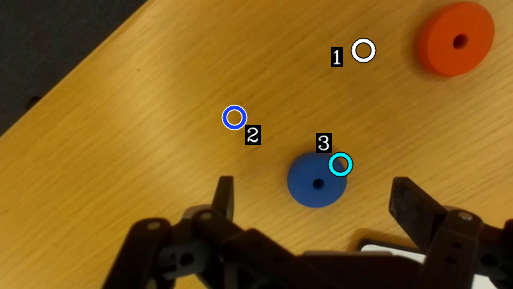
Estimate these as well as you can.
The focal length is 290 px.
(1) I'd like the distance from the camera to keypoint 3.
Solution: 18.9 cm.
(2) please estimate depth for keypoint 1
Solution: 16.9 cm.
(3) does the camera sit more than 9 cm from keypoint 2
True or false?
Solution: True.
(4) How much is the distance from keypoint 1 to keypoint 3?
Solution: 7.0 cm.
